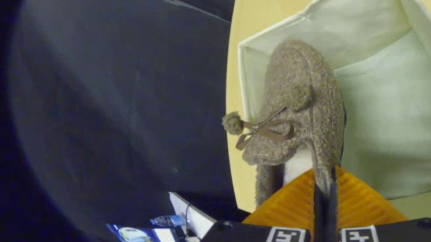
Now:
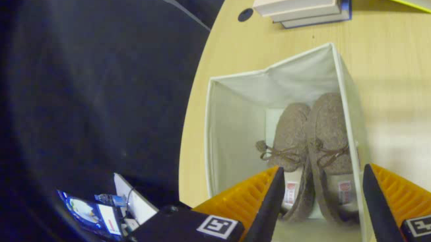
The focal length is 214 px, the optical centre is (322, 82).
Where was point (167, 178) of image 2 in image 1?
[225, 186]
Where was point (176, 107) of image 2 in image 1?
[218, 110]
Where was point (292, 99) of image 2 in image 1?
[345, 50]
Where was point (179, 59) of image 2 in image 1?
[207, 60]
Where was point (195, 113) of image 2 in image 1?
[237, 105]
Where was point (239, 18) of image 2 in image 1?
out of view
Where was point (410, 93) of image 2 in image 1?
out of view
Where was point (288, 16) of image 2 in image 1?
out of view
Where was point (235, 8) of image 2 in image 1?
out of view
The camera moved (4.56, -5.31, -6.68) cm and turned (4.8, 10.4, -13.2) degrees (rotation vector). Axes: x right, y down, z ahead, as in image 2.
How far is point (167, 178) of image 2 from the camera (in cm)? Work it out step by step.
Same point in image 1: (225, 186)
Lens distortion: too large to triangulate
Depth by eye ≈ 76.2 cm
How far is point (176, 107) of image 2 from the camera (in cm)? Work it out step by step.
Same point in image 1: (218, 110)
Lens distortion: too large to triangulate
Depth by eye ≈ 83.0 cm
